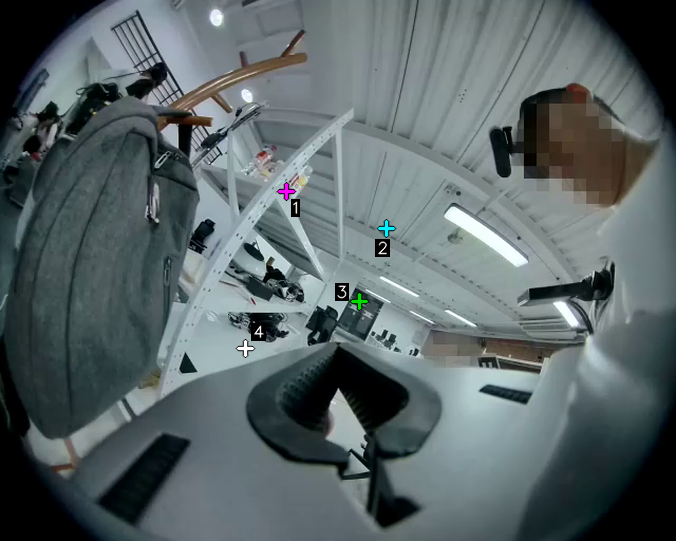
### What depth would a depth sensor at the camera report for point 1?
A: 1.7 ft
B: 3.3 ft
A

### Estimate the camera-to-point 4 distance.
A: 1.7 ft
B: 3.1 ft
B

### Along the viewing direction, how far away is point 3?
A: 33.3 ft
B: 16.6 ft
B

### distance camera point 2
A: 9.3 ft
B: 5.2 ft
A

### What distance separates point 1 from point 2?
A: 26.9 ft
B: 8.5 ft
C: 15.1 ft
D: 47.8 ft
B

